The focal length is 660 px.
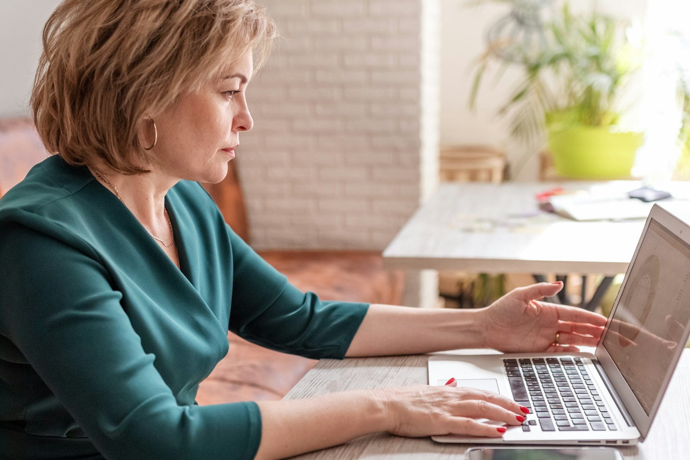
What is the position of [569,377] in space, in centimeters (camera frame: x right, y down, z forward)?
(32, 21, 96)

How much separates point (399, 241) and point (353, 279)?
82cm

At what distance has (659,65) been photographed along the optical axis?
314 cm

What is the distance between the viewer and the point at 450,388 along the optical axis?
0.88 metres

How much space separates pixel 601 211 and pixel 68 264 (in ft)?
5.52

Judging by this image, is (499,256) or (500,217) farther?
(500,217)

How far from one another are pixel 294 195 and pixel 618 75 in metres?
1.58

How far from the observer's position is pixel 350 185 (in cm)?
310

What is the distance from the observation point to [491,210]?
229cm

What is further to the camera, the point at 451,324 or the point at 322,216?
the point at 322,216

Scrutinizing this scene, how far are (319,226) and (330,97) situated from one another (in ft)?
1.99

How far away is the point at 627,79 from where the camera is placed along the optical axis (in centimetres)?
373

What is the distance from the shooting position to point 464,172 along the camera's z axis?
163 inches

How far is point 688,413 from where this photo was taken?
870 mm

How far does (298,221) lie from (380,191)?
0.43 meters

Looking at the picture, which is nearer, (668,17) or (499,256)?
(499,256)

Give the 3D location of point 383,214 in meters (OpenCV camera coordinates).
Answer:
(0.18, -0.07, 3.09)

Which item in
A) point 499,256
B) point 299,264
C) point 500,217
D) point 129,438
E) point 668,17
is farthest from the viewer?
point 668,17

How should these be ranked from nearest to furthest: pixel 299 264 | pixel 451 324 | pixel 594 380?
pixel 594 380 < pixel 451 324 < pixel 299 264

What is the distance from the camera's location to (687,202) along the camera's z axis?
2.07 meters

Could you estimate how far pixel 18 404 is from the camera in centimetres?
92

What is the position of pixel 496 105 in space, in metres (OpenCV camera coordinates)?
(1.07, -0.88, 4.66)

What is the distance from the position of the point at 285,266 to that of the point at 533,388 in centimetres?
203
